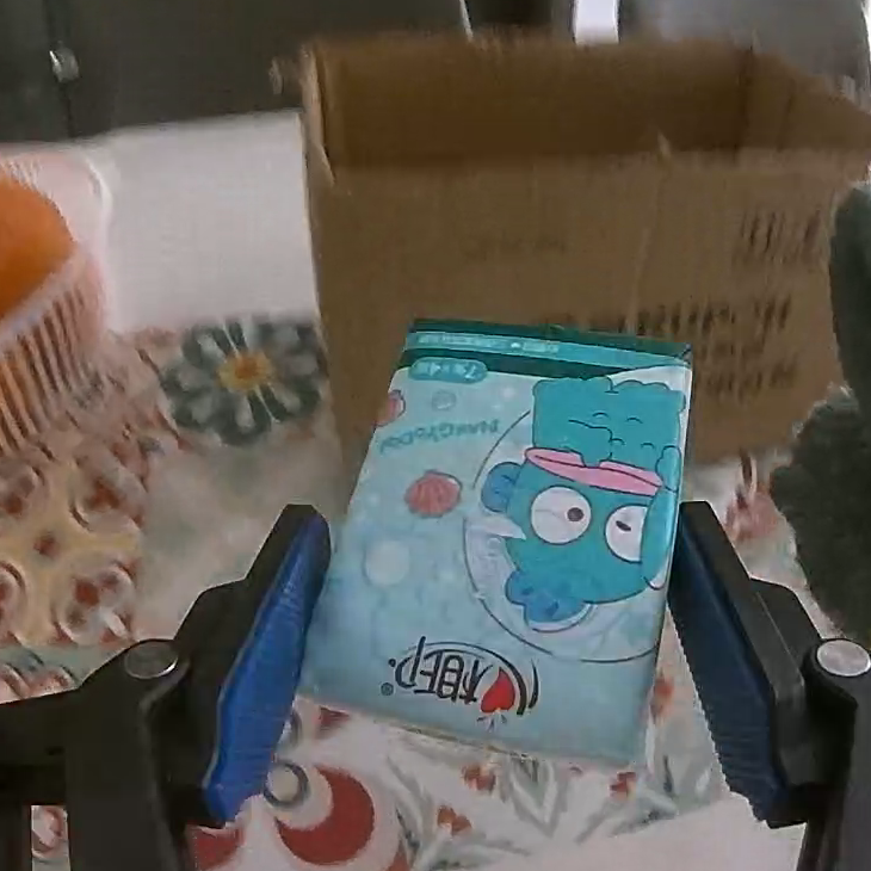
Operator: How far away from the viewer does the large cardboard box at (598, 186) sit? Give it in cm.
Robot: Maybe 21.4 cm.
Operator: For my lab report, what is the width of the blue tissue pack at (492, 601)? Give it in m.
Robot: Somewhere near 0.050 m.
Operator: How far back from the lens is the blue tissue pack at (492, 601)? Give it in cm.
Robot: I'd estimate 10.0 cm.
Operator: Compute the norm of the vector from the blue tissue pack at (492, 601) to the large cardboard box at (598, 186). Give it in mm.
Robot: Approximately 144 mm.
